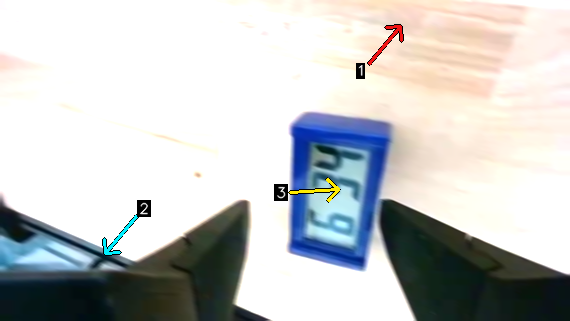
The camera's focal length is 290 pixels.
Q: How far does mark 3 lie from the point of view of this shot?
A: 10.6 centimetres, roughly.
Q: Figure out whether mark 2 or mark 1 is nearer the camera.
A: Closer: mark 1
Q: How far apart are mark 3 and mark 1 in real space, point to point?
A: Looks like 5.8 centimetres.
